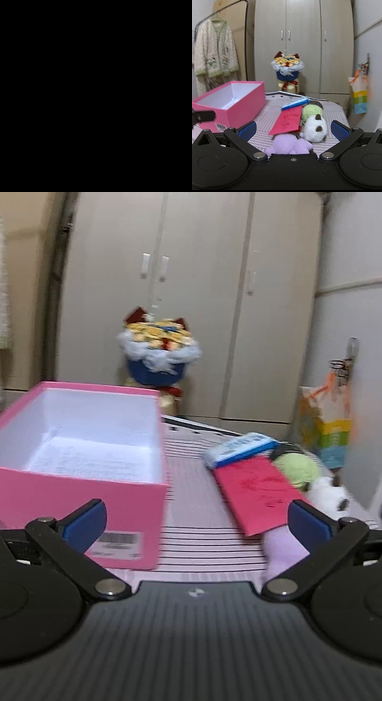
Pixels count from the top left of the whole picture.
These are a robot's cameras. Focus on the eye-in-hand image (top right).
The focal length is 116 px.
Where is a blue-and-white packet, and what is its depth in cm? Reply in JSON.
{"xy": [294, 103], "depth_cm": 47.2}
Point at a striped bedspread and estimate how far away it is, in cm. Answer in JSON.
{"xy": [269, 117], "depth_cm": 46.0}
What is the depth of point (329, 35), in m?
1.006
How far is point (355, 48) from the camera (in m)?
1.064
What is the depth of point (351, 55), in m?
1.042
